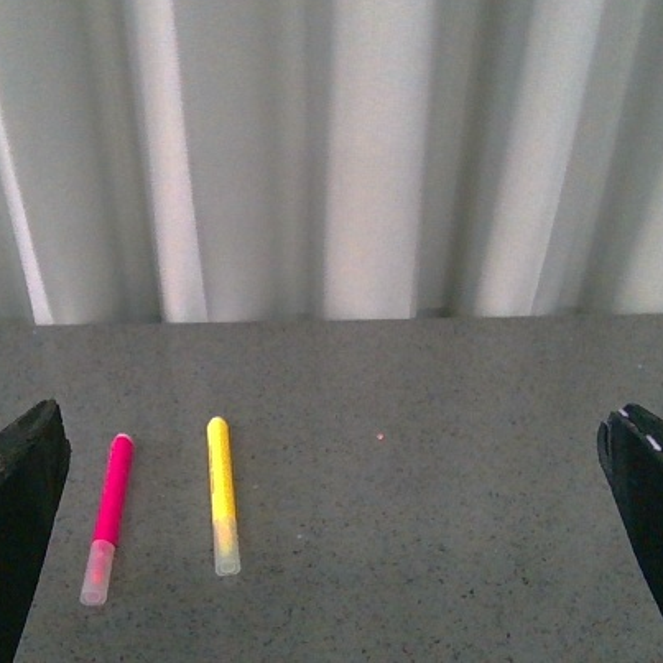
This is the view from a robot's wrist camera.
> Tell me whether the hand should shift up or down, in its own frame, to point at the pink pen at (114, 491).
For pointing at the pink pen at (114, 491), the required vertical shift in the gripper frame is down.
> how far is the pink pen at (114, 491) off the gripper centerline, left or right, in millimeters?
116 millimeters to the left to line up with the pink pen at (114, 491).
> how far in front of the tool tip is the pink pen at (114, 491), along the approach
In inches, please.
I'd say 9.4 inches.
